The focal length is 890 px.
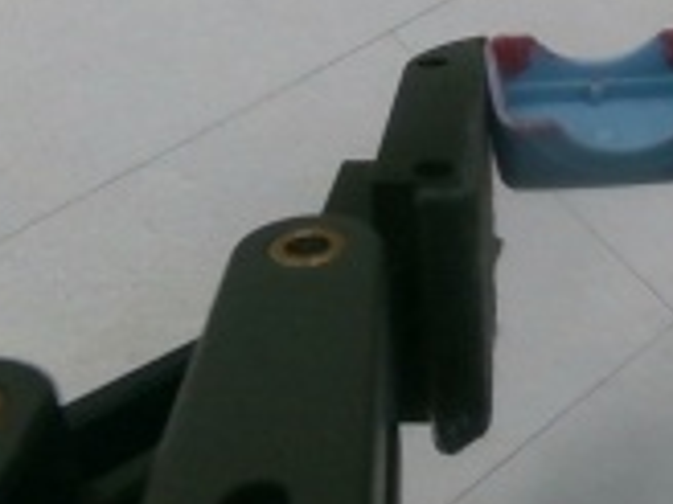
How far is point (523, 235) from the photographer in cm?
16.8

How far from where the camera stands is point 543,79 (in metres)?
0.084

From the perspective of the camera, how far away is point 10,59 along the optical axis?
21.1 cm

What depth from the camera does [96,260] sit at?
0.180 m

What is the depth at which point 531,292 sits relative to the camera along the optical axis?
0.528 ft

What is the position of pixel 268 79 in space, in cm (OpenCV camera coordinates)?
(-1.4, -3.7, 19.8)

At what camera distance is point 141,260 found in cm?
17.8

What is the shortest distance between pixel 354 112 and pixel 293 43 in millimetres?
25

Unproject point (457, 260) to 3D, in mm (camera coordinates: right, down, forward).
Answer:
(10, 1, 74)

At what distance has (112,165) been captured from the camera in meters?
0.191

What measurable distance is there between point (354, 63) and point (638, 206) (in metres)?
0.070

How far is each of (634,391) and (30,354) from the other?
10.5 centimetres

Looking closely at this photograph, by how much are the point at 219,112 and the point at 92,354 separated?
56 millimetres

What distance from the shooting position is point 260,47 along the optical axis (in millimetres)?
203

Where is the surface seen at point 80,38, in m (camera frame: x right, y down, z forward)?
(-0.055, -0.048, 0.212)

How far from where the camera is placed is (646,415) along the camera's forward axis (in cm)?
14.5
